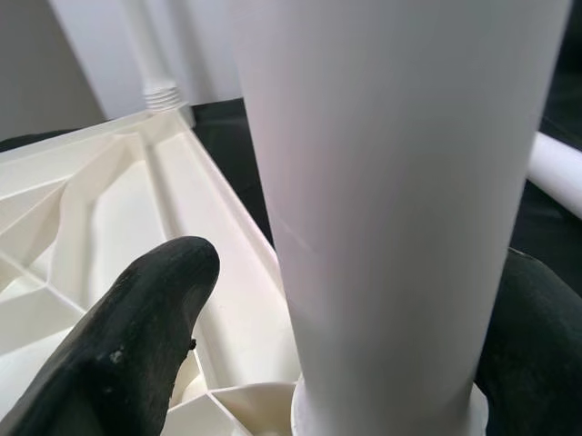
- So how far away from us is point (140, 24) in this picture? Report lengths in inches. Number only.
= 16.6
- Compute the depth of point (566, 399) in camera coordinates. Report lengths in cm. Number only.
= 5.5
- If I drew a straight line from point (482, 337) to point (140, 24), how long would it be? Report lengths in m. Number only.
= 0.479
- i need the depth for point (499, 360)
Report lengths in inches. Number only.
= 2.5
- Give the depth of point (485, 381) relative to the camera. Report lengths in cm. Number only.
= 6.6
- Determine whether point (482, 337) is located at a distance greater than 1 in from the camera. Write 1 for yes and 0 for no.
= 1
